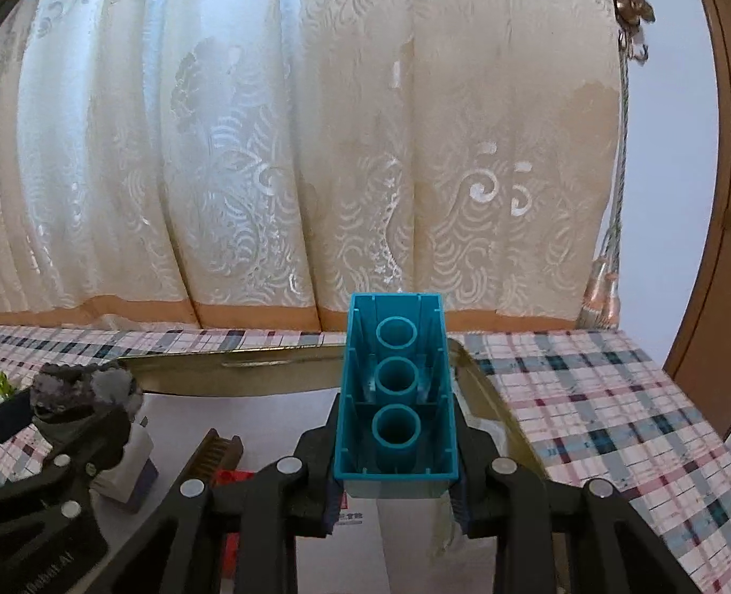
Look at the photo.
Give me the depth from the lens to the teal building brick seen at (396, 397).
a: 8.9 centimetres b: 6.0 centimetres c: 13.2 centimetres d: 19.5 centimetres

a

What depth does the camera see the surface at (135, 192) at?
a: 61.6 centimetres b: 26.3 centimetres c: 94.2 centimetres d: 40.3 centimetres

b

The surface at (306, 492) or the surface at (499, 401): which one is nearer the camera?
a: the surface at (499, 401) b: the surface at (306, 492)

b

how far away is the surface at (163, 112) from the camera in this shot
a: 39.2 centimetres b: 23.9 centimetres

b

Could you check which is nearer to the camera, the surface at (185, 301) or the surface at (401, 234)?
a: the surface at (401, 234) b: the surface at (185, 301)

a

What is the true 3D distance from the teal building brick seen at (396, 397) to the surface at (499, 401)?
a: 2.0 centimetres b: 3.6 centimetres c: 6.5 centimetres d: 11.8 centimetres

d

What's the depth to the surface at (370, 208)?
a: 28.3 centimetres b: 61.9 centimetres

a

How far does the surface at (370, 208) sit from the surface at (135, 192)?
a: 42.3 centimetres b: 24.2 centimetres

b

